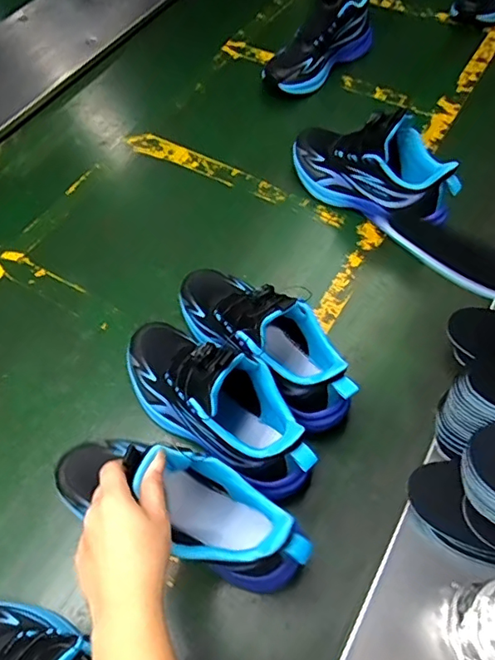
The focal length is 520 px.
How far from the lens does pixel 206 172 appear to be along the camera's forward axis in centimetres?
80.2

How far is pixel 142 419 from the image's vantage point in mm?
584

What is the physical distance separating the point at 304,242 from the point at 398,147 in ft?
0.569

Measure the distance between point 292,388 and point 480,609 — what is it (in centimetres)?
23.8

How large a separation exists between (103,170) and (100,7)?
49.7cm

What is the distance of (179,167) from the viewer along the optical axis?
80.9cm

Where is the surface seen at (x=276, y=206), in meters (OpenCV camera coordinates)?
(0.043, -0.181, 0.761)

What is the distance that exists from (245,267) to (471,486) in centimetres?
39.3

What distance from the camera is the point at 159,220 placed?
0.743 metres

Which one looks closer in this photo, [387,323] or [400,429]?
[400,429]

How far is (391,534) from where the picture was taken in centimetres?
50.9

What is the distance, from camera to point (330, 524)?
52.0cm

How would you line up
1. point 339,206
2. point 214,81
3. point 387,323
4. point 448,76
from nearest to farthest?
point 387,323, point 339,206, point 214,81, point 448,76

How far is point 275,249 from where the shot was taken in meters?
0.723

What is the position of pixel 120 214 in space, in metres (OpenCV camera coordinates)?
(-0.185, -0.168, 0.751)

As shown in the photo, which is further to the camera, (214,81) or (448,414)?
(214,81)

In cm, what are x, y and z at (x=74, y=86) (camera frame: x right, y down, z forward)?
(-29.5, -41.5, 88.3)

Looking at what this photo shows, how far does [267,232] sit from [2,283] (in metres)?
0.367

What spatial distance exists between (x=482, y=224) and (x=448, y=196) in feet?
0.539

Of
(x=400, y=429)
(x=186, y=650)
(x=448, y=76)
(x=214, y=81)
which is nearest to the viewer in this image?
(x=186, y=650)

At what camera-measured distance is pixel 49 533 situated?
525 mm

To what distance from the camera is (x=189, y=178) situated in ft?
2.618
